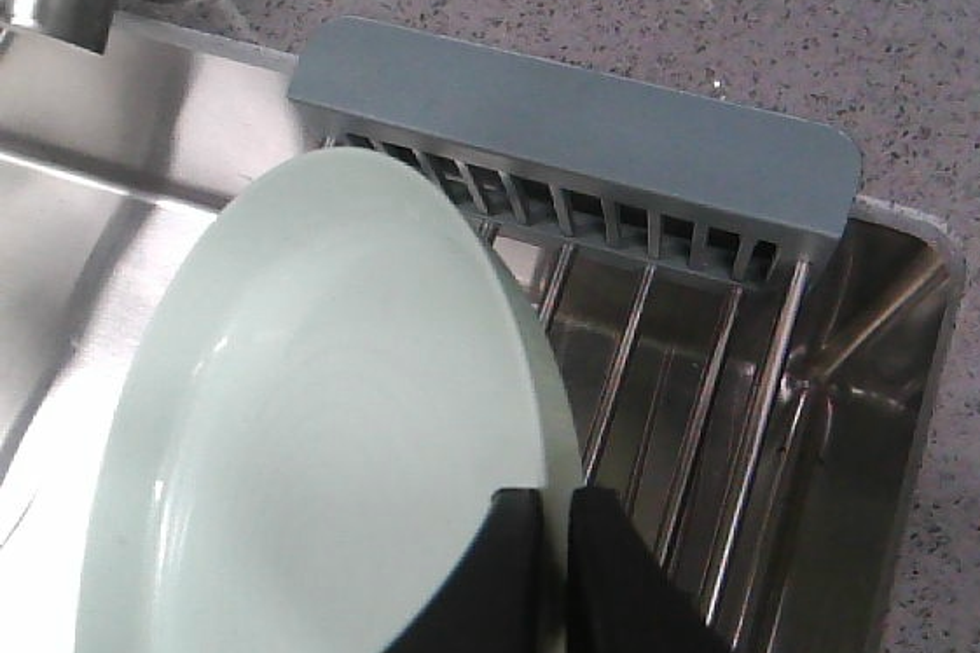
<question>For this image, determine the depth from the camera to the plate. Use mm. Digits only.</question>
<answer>184</answer>
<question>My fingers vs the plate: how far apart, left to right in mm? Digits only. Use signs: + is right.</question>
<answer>-45</answer>
